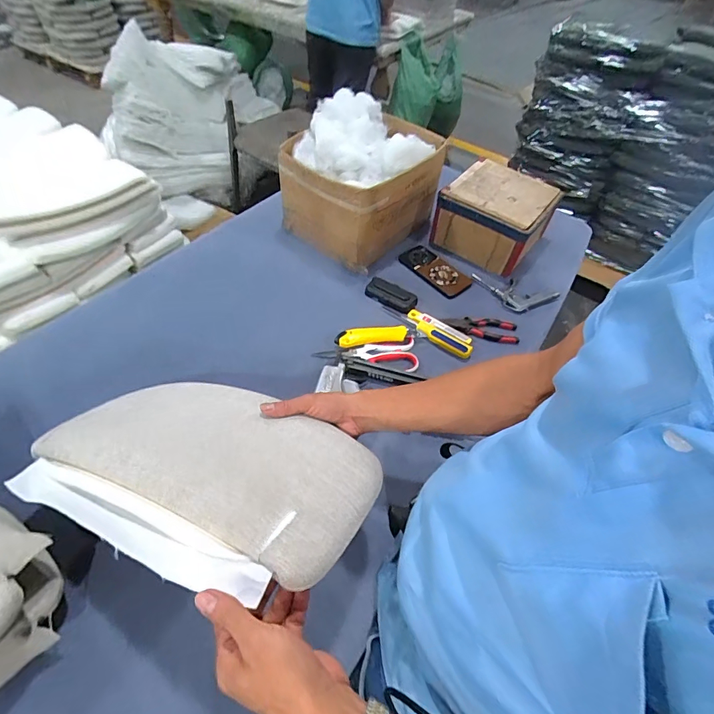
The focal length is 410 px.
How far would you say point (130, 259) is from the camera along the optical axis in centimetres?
137.4

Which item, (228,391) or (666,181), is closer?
(228,391)

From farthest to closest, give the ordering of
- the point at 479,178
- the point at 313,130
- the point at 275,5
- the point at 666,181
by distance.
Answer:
1. the point at 275,5
2. the point at 666,181
3. the point at 479,178
4. the point at 313,130

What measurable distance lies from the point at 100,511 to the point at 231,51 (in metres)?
2.467

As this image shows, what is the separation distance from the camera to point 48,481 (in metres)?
0.486

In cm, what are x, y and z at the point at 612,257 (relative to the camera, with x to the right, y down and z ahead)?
(122.8, -48.0, 196.3)

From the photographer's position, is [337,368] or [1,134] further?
[1,134]

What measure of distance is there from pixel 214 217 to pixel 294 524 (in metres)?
2.047

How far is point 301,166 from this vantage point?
0.807 m

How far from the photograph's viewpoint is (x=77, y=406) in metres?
0.678

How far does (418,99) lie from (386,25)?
1.088ft

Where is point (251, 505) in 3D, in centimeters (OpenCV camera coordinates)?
(-10.2, 14.2, 39.2)

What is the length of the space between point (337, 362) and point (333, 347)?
6.4 cm

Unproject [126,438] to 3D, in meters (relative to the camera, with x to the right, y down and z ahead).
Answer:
(-0.274, 0.097, 0.484)

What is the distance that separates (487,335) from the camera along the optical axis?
811 mm

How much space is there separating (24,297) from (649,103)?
2293mm

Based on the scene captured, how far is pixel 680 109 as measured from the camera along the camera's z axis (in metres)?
1.614

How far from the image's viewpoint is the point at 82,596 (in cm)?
49.5

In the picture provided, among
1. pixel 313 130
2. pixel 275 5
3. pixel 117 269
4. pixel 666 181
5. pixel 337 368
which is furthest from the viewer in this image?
pixel 275 5

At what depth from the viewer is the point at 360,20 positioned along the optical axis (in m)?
1.734

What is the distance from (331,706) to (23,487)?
1.442 ft

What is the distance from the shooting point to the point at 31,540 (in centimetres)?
43.5

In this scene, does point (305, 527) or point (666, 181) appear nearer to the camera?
point (305, 527)
